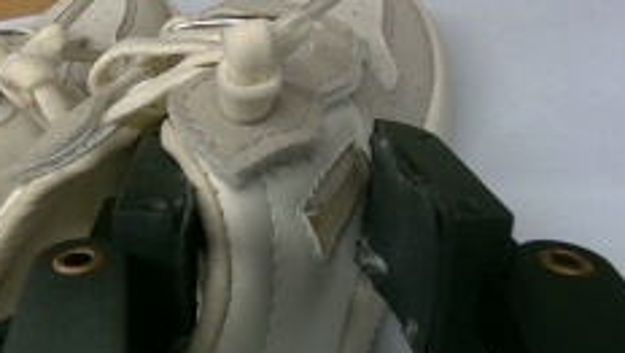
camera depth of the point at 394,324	10.8 cm
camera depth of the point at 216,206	8.0 cm
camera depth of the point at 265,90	8.4 cm
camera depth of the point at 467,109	15.7 cm
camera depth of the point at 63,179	8.9 cm
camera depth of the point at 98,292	6.3 cm
